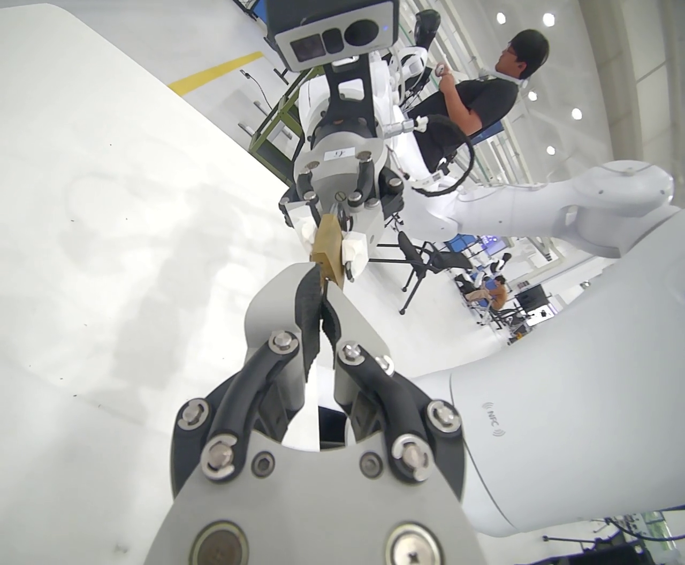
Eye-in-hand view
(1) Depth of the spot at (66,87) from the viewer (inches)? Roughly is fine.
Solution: Estimated at 11 in.
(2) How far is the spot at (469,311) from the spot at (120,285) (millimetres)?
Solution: It comes to 5245 mm.
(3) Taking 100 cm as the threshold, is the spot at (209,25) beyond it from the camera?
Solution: Yep
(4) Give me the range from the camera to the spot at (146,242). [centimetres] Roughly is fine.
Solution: Approximately 28 cm.
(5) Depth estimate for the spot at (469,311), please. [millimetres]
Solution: That's 4612 mm.
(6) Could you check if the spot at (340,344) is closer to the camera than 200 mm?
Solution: Yep
